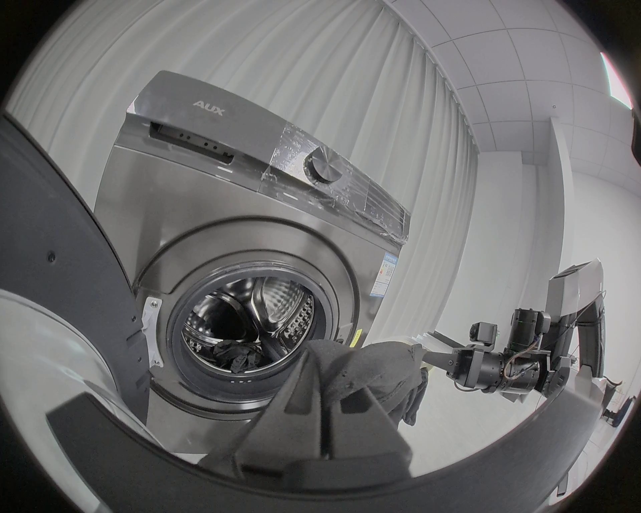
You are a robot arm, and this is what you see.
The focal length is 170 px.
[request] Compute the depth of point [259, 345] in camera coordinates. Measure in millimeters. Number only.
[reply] 593
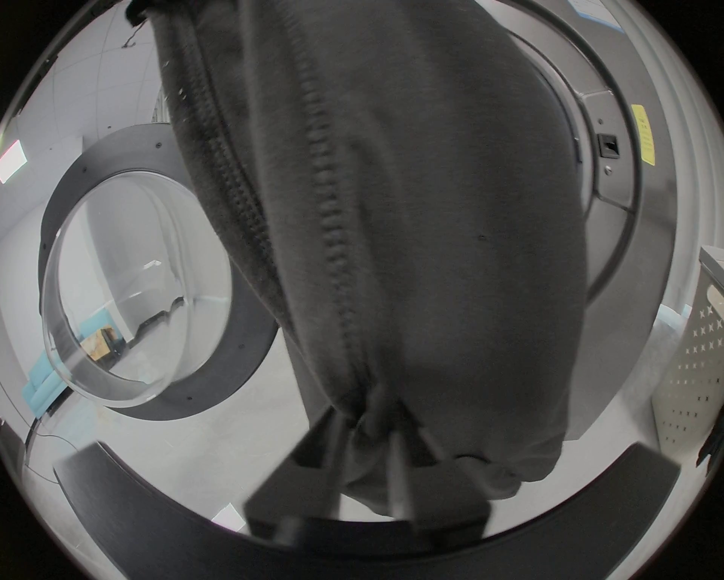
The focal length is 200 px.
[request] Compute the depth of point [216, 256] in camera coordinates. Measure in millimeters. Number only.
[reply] 223
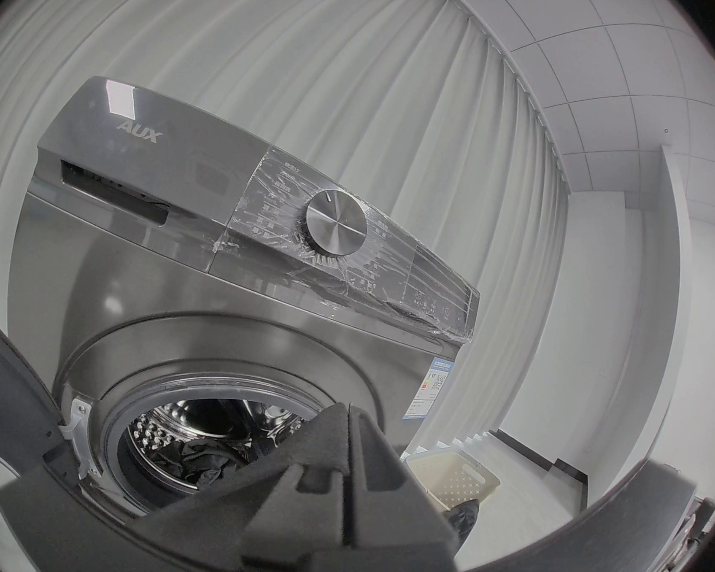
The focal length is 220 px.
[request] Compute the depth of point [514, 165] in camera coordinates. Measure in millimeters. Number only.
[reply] 1125
